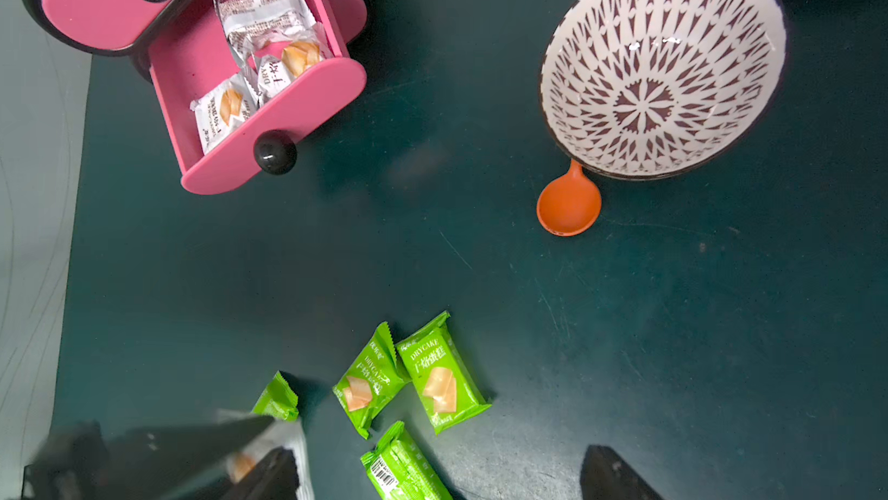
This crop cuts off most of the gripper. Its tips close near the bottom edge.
- the patterned bowl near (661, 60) left/right from fingers: 143 millimeters to the right
- shift to point the fingers at the pink drawer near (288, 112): 104 millimeters to the left, 63 millimeters up
- the pink drawer range from camera: 264 millimeters
- tool tip to the orange spoon: 212 millimeters
